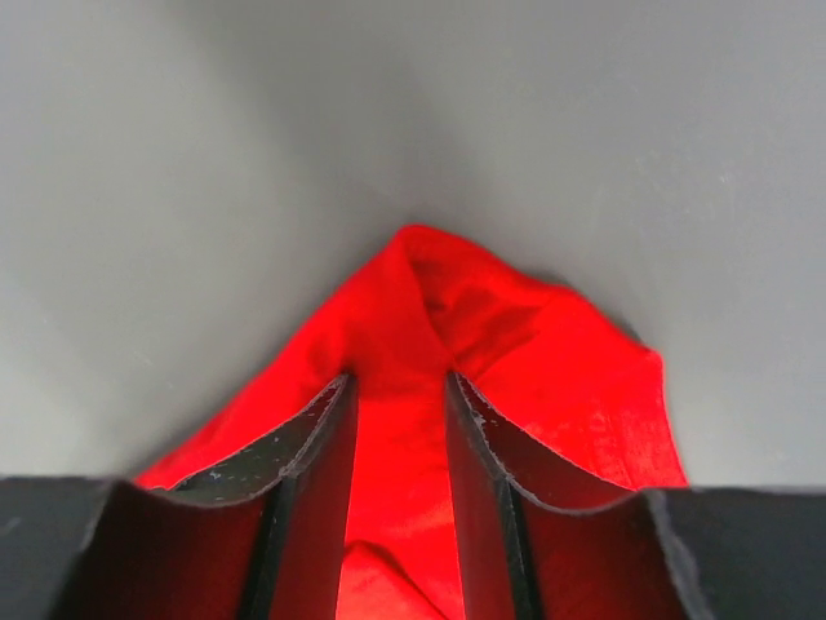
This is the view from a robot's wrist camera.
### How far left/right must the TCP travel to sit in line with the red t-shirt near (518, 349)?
right: 0.033 m

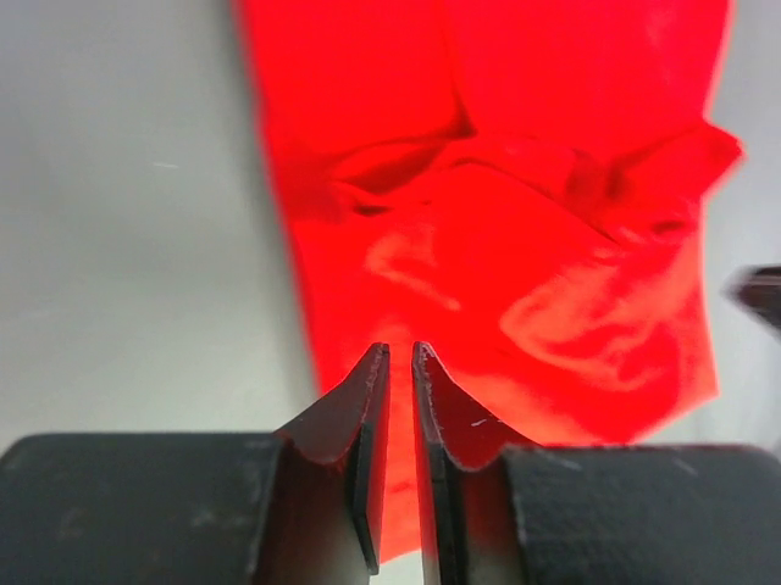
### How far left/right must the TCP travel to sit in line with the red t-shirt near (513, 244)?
right: 0.049 m

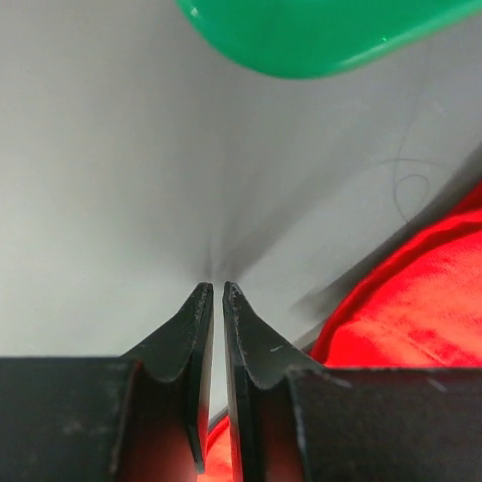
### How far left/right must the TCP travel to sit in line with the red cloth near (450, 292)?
right: 0.084 m

